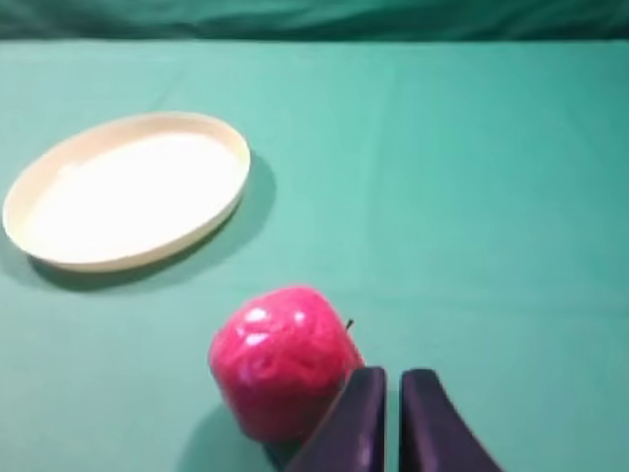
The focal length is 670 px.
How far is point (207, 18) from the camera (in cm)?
75.4
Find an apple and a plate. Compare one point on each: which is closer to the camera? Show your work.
Apple: at (284, 355), depth: about 31.3 cm
Plate: at (131, 191), depth: about 53.8 cm
Compare the depths: 31.3 < 53.8
Answer: apple
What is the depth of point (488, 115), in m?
0.581
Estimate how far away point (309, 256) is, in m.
0.468
